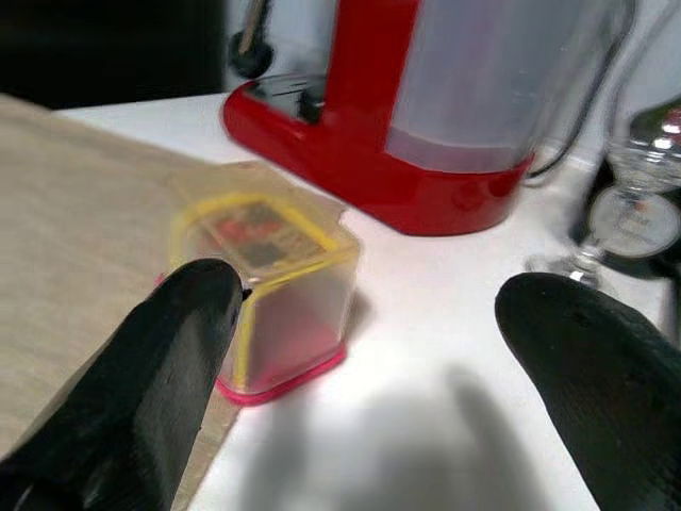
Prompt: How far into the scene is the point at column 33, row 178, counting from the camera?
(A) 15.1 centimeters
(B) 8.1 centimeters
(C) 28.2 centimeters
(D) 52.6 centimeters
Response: (C)

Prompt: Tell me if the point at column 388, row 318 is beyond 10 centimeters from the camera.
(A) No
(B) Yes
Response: (B)

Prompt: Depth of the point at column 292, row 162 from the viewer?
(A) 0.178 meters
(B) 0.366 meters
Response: (B)

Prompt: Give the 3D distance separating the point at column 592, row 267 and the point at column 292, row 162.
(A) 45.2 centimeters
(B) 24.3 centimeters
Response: (B)

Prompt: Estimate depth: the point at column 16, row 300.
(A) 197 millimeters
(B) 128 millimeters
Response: (A)

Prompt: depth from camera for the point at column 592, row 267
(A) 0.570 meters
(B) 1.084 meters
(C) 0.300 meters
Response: (C)

